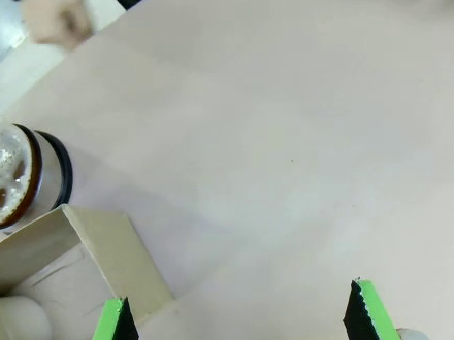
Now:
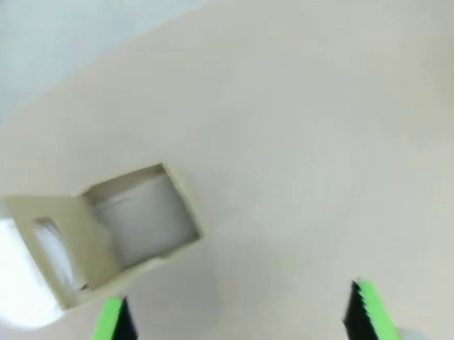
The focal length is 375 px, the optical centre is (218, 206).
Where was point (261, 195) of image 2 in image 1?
[239, 239]
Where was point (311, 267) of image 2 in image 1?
[329, 337]
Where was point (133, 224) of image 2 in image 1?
[73, 298]
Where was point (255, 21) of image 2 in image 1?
[203, 5]
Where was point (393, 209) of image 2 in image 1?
[442, 229]
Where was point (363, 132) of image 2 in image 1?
[378, 122]
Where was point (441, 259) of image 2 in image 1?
out of view
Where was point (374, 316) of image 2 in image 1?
on the gripper
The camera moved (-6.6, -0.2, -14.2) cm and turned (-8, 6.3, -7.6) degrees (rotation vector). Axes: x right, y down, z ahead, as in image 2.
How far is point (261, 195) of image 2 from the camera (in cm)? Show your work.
In image 1: (239, 239)
Lens distortion: small
Without the rotation = (239, 239) rotated by (8, -6.3, 7.6) degrees = (197, 186)
Shift in x = 197 - 261 = -64 px
Pixels from centre = 197 - 218 = -21 px
Depth = (focal length * move right - pixels from centre * move ahead) / shift = (375 * (-6.6) - (-21) * (-14.2)) / (-64) = (-2475 - 298.2) / (-64) = -2773.2 / (-64) = 43.3 cm
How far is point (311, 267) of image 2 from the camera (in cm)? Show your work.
In image 1: (329, 337)
Lens distortion: too large to triangulate
Depth by eye ≈ 42.8 cm
